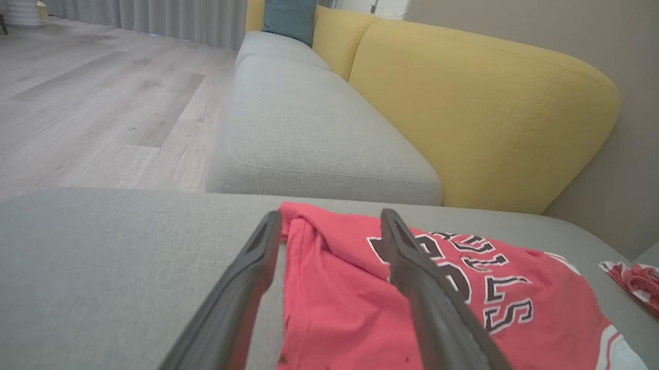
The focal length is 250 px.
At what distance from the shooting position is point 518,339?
0.781ft

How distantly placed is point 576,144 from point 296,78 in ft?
2.883

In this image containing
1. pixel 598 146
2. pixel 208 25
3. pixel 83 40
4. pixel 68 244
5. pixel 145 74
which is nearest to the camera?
pixel 68 244

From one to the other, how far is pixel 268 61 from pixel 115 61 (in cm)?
141.3

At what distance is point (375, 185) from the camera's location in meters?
0.566

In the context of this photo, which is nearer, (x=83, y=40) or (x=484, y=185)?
(x=484, y=185)

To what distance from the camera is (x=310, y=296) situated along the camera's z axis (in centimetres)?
22.6

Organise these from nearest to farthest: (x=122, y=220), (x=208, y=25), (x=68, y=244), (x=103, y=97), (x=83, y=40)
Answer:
1. (x=68, y=244)
2. (x=122, y=220)
3. (x=103, y=97)
4. (x=83, y=40)
5. (x=208, y=25)

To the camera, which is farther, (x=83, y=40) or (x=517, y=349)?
(x=83, y=40)

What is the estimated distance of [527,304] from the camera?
246 mm

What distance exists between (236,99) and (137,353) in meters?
0.716

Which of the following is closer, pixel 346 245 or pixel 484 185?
pixel 346 245

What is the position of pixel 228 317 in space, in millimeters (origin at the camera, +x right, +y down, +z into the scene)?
(-26, 31, 63)

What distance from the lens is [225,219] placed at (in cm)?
30.5

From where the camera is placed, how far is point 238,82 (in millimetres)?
921

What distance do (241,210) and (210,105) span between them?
1.430 m

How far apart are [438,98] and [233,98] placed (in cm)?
62.8

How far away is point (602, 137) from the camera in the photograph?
0.569 metres

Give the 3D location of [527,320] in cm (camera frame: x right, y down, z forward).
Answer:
(19.8, 12.5, 24.4)

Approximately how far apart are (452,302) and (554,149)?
2.270ft

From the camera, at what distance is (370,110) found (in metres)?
0.934

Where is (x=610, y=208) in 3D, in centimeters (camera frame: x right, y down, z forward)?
(70.4, 3.1, 59.4)

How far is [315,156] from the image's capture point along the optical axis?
0.543m
